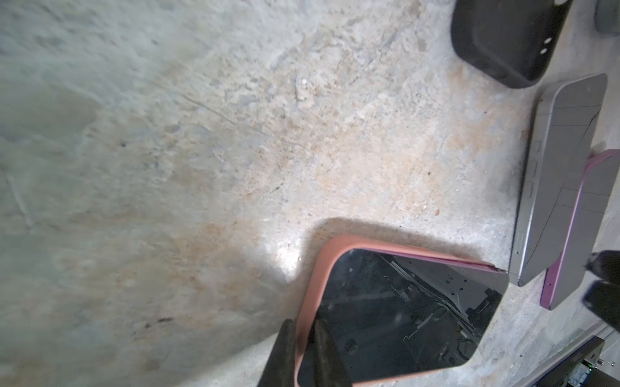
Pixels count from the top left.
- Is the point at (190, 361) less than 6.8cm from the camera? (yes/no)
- no
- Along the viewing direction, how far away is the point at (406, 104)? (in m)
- Estimated at 0.101m.
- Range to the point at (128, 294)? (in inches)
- 2.8in from the camera.
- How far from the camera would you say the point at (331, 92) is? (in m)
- Approximately 0.085m.
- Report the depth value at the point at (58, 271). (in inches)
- 2.5in from the camera.
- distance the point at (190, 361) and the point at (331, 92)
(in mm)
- The distance is about 114mm.
